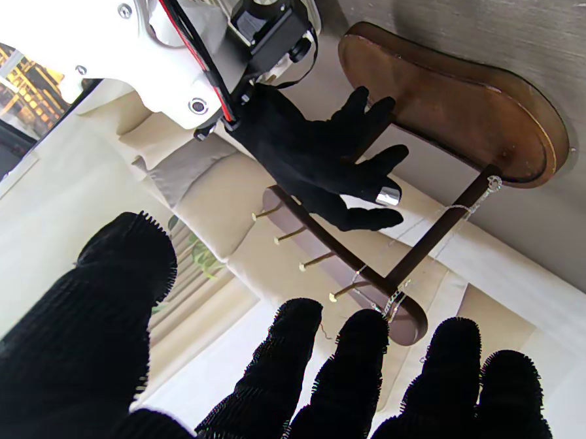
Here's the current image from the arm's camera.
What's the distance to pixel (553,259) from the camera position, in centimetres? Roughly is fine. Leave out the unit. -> 40
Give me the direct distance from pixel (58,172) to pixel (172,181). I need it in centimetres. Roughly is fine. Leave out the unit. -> 28
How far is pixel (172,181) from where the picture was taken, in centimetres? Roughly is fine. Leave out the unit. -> 66
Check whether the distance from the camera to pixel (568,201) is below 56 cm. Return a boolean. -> true
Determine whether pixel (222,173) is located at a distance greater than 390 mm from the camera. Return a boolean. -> true
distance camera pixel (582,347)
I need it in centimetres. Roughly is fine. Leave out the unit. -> 39
